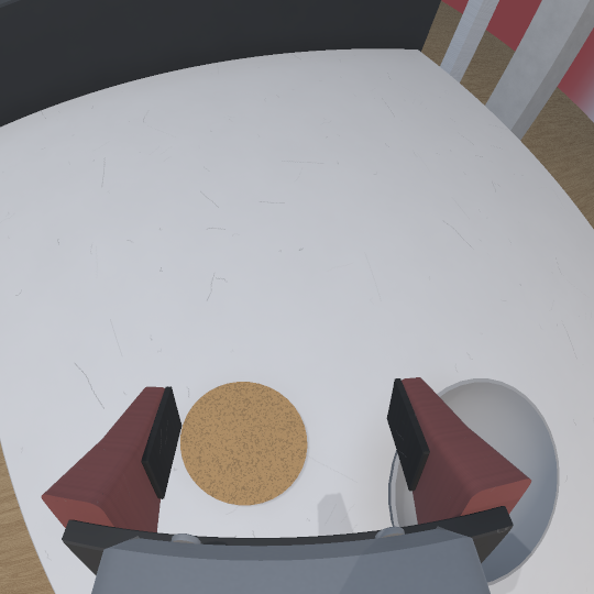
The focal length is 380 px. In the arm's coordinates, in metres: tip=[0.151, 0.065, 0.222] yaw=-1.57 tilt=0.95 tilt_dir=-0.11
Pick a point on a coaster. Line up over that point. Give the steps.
Coaster: pixel (243, 443)
Going straight down, the gripper lands at: (251, 445)
Error right in the image ≈ -0.006 m
Error up in the image ≈ 0.001 m
Image right, in the arm's axes = (cos(yaw), sin(yaw)) = (cos(-1.57), sin(-1.57)) = (0.001, -1.000)
Image up, in the arm's axes = (-sin(yaw), cos(yaw)) = (1.000, 0.001)
Move = error right × image right + error up × image up = -0.006 × (0.001, -1.000) + 0.001 × (1.000, 0.001) = (0.001, 0.006) m
Target = tip + move = (0.151, 0.065) + (0.001, 0.006) = (0.152, 0.071) m
Distance to move = √(0.001² + 0.006²) = 0.006 m
Lined up before the move (within 0.02 m)? 0.006 < 0.02, so yes
